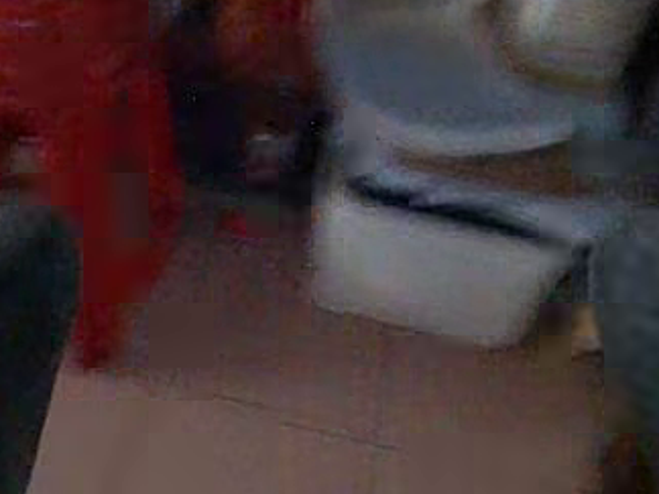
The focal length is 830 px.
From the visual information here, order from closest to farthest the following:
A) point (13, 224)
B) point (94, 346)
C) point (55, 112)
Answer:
point (13, 224) < point (55, 112) < point (94, 346)

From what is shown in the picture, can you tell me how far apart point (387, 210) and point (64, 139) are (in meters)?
0.380

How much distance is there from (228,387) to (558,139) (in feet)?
1.669

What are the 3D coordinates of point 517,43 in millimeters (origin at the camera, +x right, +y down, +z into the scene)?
(255, -276, 1119)

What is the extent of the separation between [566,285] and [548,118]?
23.0 cm

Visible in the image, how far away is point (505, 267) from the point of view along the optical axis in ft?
3.349

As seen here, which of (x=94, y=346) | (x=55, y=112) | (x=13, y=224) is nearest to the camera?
(x=13, y=224)

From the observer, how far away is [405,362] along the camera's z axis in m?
1.088

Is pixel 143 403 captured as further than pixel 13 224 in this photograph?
Yes

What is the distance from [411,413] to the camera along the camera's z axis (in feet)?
3.385

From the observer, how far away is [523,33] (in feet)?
3.647

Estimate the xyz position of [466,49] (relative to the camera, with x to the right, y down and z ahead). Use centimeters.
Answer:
(18.5, -26.7, 111.3)

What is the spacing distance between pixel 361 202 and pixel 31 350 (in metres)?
0.908

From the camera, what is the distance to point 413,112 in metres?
0.991

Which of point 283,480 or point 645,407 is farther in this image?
point 283,480

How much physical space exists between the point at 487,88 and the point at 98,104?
0.494 meters

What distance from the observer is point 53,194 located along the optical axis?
33.60 inches

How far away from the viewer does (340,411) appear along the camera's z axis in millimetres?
1015

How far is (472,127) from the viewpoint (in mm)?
992

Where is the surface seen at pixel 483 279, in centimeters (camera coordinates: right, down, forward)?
(19.0, 3.9, 104.1)

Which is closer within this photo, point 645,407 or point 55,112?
point 645,407

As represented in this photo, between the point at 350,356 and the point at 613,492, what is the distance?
1.131 feet

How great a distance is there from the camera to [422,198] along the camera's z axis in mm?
974
